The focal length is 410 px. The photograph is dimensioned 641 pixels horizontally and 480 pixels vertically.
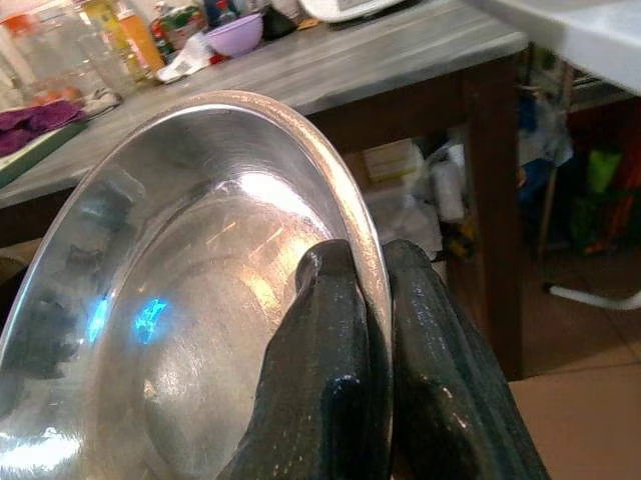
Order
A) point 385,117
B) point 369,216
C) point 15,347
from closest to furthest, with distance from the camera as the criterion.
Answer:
1. point 369,216
2. point 15,347
3. point 385,117

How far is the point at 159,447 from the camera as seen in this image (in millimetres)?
145

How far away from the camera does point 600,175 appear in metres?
0.879

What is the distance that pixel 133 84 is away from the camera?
1.035m

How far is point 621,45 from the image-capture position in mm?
363

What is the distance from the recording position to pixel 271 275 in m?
0.134

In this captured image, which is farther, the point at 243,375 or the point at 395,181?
the point at 395,181

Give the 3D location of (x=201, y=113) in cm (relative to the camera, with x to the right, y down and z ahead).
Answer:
(-3.8, -3.8, 12.6)

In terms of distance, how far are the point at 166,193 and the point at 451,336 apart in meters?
0.136

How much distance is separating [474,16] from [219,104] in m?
0.570

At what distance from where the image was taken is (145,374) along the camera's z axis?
6.26 inches

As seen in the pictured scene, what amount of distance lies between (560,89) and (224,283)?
926 mm

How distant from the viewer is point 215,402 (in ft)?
0.432

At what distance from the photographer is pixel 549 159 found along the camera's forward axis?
2.608ft

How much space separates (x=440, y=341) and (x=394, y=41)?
604mm

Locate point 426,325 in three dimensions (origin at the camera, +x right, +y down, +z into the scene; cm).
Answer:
(1.6, 1.4, 6.4)

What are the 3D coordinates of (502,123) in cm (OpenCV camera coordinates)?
(22.7, -14.0, 51.0)

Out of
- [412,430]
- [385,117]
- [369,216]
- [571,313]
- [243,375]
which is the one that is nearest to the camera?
[412,430]

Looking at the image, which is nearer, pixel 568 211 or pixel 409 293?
pixel 409 293

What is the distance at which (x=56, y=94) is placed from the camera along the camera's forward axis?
1043mm

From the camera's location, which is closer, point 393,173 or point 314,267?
point 314,267

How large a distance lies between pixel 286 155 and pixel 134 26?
1015mm

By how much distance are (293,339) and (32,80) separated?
1.387 metres
